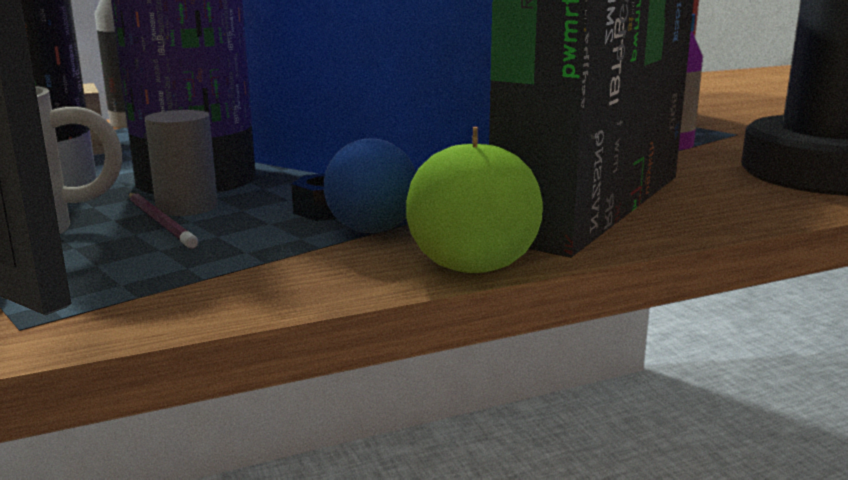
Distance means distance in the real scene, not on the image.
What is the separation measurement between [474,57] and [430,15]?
42 millimetres

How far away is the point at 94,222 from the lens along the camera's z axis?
0.520 metres

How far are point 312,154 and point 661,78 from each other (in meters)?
0.260

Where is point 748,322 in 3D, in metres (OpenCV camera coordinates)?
(0.722, 0.184, 1.823)

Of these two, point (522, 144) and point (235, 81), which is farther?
point (235, 81)

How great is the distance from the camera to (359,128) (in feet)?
1.948

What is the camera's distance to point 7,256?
0.212m

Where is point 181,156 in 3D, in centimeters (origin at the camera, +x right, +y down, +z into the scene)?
(-15.4, -5.3, 51.9)

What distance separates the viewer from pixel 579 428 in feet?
4.687

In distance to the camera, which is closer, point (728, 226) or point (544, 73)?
point (544, 73)

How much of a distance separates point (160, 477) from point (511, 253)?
3.400 feet

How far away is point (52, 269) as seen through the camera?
210 millimetres

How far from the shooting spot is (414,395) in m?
1.419

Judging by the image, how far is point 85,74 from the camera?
1.054 meters

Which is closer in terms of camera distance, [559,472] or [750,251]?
[750,251]

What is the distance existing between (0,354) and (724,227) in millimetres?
404

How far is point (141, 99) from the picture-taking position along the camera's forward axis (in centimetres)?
55.6
